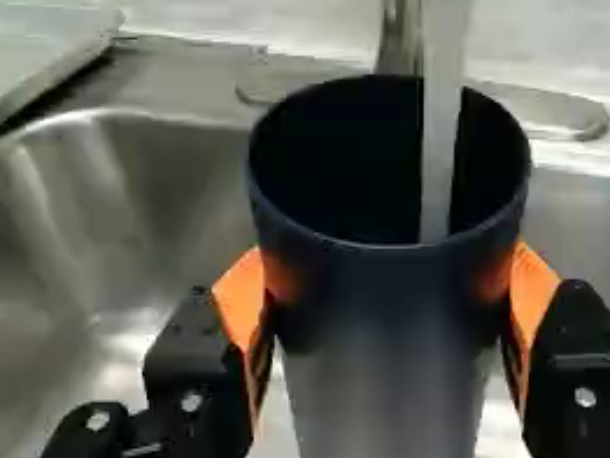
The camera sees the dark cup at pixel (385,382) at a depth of 13.4 centimeters.
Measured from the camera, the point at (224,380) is 13.5 centimeters away.
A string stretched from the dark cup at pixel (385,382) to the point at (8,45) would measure 48.8 centimeters.
